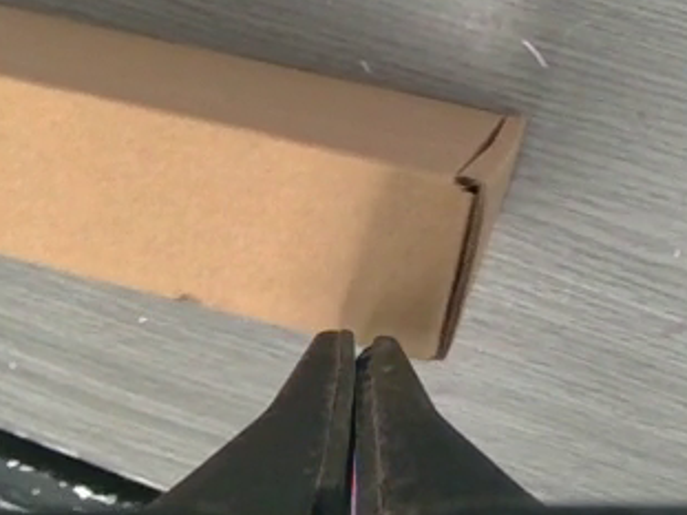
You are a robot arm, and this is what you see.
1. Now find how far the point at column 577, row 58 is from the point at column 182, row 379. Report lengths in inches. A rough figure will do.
Looks like 6 in.
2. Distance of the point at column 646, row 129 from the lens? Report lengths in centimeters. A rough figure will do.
Looks like 27 cm.
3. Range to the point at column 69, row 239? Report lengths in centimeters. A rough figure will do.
Maybe 16 cm.
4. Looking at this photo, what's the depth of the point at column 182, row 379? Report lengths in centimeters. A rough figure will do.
About 32 cm from the camera.
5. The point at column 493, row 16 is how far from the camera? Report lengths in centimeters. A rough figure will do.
Approximately 27 cm.
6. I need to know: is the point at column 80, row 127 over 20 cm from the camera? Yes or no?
No.
